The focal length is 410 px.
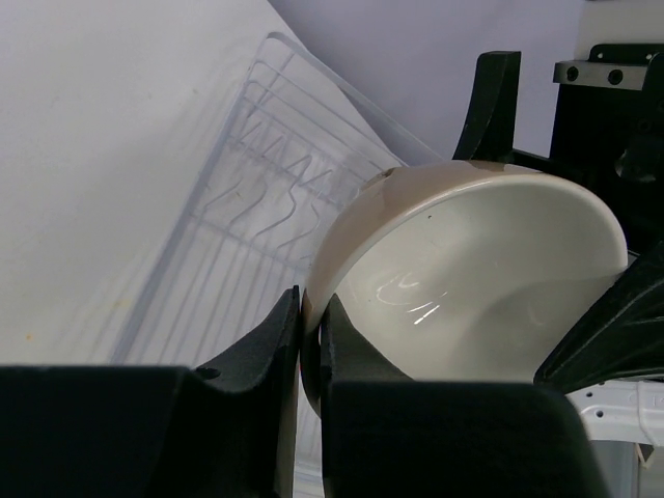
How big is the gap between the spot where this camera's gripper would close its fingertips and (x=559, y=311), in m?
0.099

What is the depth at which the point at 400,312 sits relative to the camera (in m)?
0.186

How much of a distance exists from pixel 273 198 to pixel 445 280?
13.16 inches

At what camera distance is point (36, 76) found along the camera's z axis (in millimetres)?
372

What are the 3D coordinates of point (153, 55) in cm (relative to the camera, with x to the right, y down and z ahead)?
(-19.7, -21.8, 44.7)

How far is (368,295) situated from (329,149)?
41.8 cm

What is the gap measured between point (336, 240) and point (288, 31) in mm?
556

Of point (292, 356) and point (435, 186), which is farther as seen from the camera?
point (435, 186)

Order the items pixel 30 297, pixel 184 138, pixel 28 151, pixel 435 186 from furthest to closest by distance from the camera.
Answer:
pixel 184 138 → pixel 28 151 → pixel 30 297 → pixel 435 186

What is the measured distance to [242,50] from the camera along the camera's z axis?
52.3cm

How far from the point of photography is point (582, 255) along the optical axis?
0.146 metres

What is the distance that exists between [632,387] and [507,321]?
0.334m

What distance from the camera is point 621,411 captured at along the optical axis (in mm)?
392

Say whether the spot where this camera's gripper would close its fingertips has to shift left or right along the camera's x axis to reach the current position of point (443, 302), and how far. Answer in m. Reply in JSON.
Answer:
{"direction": "right", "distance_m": 0.058}

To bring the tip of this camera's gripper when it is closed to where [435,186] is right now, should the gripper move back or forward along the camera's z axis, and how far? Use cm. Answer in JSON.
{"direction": "back", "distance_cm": 3.5}

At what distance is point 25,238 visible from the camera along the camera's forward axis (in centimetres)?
33.3

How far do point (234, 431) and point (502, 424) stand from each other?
3.1 cm

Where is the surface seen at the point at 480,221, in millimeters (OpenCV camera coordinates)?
(61, -12, 165)

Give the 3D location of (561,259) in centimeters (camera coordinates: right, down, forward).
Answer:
(8.9, 0.3, 15.4)

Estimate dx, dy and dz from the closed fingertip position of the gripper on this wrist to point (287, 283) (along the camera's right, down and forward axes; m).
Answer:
(-0.043, 0.019, 0.318)

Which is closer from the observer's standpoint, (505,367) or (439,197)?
(439,197)

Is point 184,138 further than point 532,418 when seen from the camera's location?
Yes

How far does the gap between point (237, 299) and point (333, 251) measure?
1.051 feet

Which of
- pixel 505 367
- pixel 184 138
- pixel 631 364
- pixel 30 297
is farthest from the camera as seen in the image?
pixel 184 138

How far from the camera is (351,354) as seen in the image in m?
0.088

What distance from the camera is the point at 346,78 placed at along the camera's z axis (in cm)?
64.8

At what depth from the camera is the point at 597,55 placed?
0.175m
